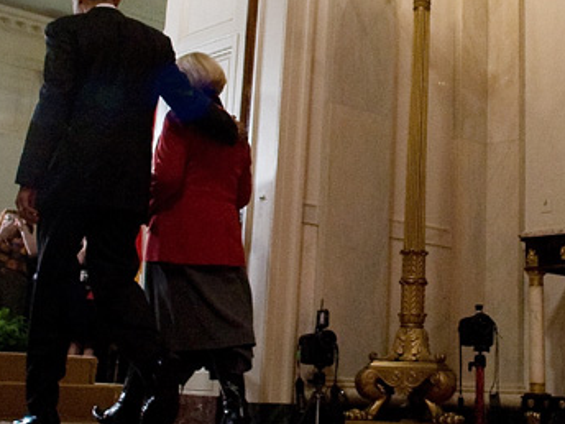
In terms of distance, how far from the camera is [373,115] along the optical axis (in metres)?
4.73

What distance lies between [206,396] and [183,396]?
154 mm

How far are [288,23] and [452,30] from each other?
1.13m

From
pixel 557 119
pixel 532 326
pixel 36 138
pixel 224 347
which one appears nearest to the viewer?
pixel 36 138

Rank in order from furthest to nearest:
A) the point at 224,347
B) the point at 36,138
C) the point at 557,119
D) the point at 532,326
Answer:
the point at 557,119, the point at 532,326, the point at 224,347, the point at 36,138

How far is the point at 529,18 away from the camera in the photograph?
5096 mm

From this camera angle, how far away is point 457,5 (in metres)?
5.21

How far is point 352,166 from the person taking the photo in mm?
4602

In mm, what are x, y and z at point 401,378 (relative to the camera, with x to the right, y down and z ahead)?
(517, 723, 4063)

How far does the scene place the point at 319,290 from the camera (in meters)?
4.38

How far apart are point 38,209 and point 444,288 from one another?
2.74m

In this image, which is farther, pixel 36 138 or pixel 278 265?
pixel 278 265

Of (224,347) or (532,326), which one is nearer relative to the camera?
(224,347)

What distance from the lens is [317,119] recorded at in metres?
4.48

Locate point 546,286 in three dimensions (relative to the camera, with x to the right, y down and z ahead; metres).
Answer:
(1.33, 0.38, 4.69)

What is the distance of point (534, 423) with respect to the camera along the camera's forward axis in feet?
12.7

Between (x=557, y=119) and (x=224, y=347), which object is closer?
(x=224, y=347)

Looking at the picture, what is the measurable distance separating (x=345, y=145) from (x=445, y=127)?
2.39 ft

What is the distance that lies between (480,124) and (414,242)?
111 cm

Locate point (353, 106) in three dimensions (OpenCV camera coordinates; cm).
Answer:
(35, -53, 465)

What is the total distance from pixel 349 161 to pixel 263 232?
61 centimetres

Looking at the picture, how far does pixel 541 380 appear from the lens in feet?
12.9

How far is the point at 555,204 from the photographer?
477cm
